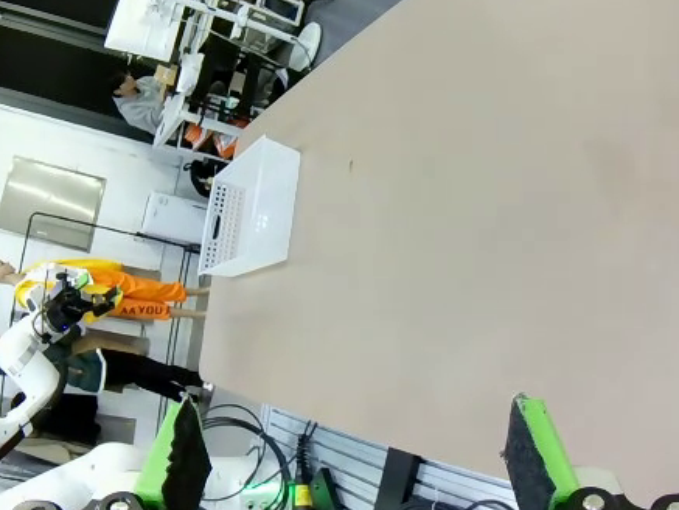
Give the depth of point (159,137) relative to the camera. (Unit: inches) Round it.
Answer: 139 in
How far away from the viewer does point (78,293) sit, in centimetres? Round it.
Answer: 116 cm
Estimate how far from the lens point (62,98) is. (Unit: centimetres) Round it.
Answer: 408 cm
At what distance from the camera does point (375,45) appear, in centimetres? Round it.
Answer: 80 cm
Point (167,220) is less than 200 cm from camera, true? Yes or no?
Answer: No
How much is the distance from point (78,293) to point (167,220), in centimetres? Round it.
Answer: 319 cm
